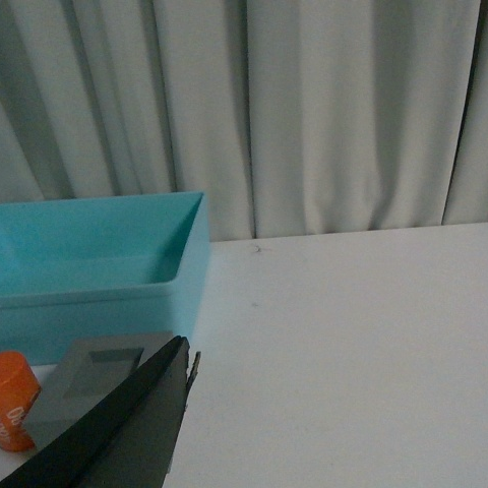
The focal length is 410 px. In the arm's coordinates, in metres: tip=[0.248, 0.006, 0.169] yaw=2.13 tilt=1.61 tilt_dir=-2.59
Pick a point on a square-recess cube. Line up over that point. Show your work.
Square-recess cube: at (95, 371)
Where the gripper would land: below the image
Gap right in the image ≈ -0.200 m
Gap up in the image ≈ 0.189 m
Image right, in the arm's axes = (cos(yaw), sin(yaw)) = (cos(2.13), sin(2.13)) = (-0.531, 0.848)
Image up, in the arm's axes = (-sin(yaw), cos(yaw)) = (-0.848, -0.531)
Move = gap right × image right + gap up × image up = -0.200 × (-0.531, 0.848) + 0.189 × (-0.848, -0.531) = (-0.054, -0.270) m
Target = tip + move = (0.248, 0.006) + (-0.054, -0.270) = (0.194, -0.264) m
Distance to move = √((-0.054)² + (-0.270)²) = 0.275 m
Lined up before moving (within 0.02 m)? 0.275 ≥ 0.02, so no
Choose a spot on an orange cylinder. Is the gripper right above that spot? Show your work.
Orange cylinder: at (5, 400)
Where the gripper would land: below the image
Gap right in the image ≈ -0.264 m
Gap up in the image ≈ 0.162 m
Image right, in the arm's axes = (cos(yaw), sin(yaw)) = (cos(2.13), sin(2.13)) = (-0.531, 0.848)
Image up, in the arm's axes = (-sin(yaw), cos(yaw)) = (-0.848, -0.531)
Move = gap right × image right + gap up × image up = -0.264 × (-0.531, 0.848) + 0.162 × (-0.848, -0.531) = (0.003, -0.310) m
Target = tip + move = (0.248, 0.006) + (0.003, -0.310) = (0.251, -0.304) m
Distance to move = √(0.003² + (-0.310)²) = 0.310 m
Lined up (within 0.02 m)? 0.310 ≥ 0.02, so no
